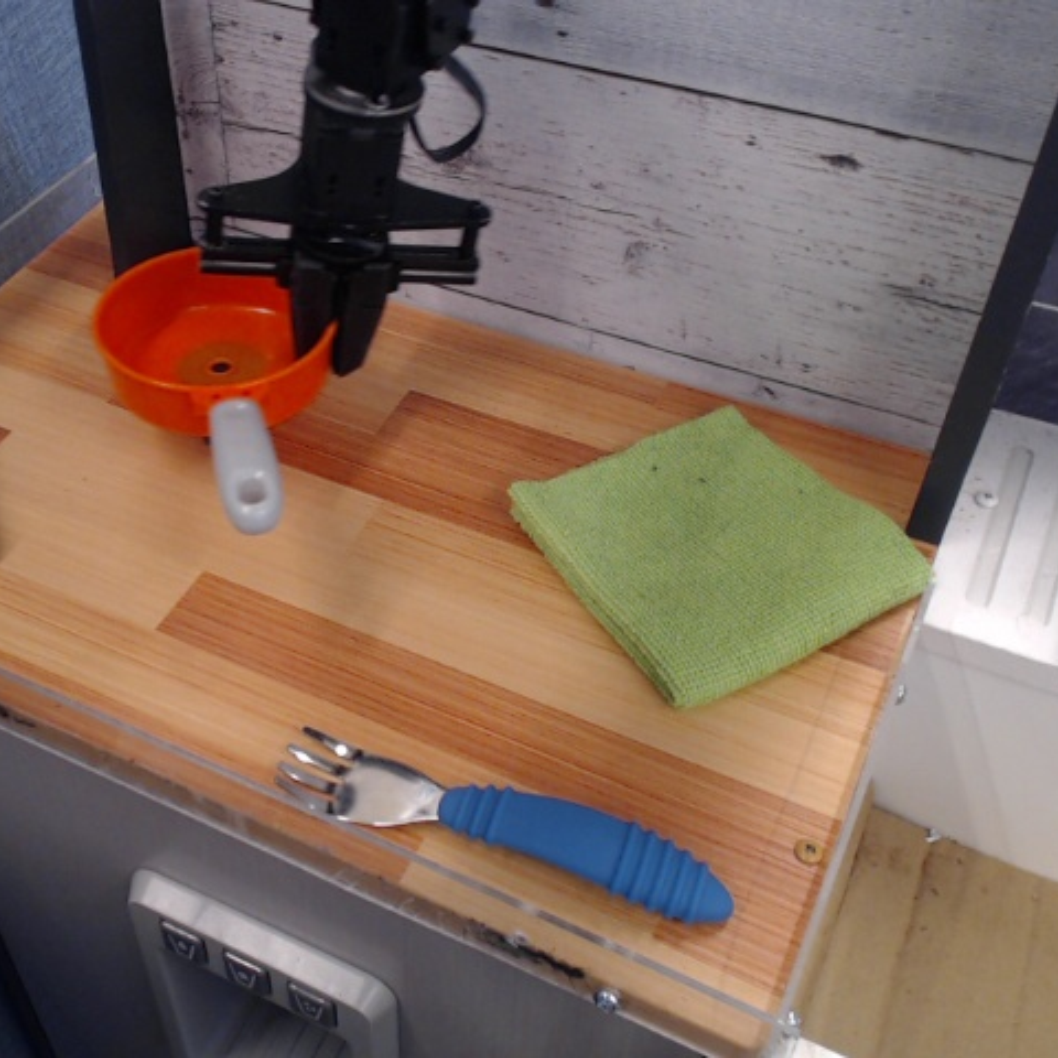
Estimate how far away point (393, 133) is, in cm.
43.9
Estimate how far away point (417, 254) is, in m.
0.483
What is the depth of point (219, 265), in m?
0.472
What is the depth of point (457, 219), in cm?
46.9
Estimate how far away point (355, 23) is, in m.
0.414
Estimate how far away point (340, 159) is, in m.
0.443
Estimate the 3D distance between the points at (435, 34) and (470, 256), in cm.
9.2
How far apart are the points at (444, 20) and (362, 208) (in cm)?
6.8
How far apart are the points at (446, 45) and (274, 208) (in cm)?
7.8
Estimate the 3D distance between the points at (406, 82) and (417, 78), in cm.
1.0
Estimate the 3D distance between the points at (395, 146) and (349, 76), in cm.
2.8
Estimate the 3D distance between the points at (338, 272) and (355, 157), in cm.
4.9
